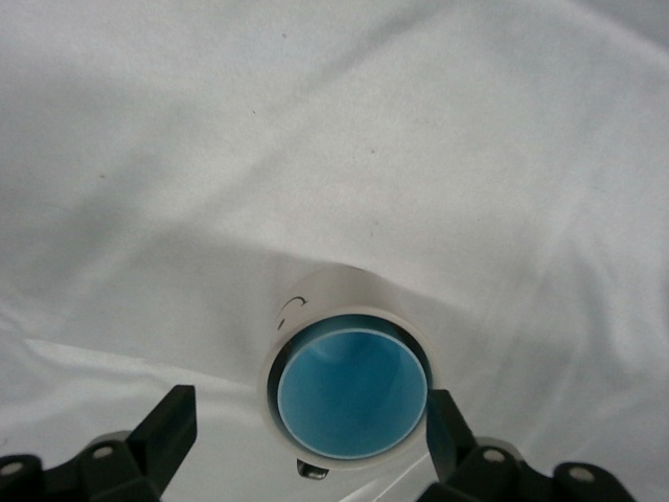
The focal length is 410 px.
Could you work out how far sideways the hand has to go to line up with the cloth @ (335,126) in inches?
0.3 in right.
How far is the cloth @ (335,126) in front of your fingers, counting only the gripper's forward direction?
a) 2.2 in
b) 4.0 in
b) 4.0 in
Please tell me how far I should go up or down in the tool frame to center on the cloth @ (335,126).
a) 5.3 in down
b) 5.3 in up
b) 5.3 in up
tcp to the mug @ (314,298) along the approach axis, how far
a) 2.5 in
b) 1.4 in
a) 2.5 in
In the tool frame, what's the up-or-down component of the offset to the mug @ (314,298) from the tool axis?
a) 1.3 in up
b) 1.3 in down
a) 1.3 in up
